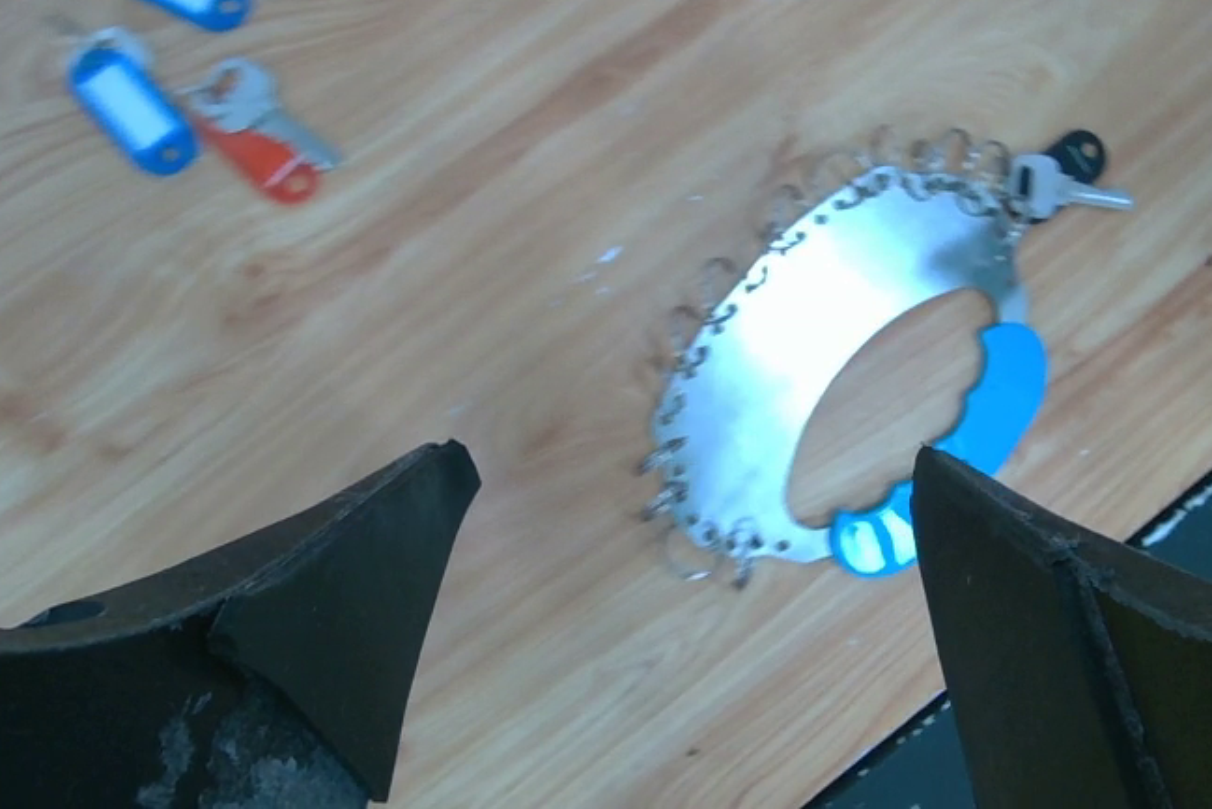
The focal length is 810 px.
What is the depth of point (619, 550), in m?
0.297
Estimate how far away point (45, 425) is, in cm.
27.4
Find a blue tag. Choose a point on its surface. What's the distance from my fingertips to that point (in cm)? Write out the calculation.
Where the fingertips would meet: at (681, 463), depth ≈ 14.9 cm
Blue tag: at (116, 90), depth ≈ 27.2 cm
Forward = object depth − fingertip depth = 27.2 − 14.9 = 12.3 cm
Right of the fingertips ≈ -19.4 cm
Down from the fingertips ≈ -11.2 cm
Total distance = √(forward² + right² + down²) = √(12.3² + (-19.4)² + (-11.2)²) = 25.6 cm
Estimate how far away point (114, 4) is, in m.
0.277
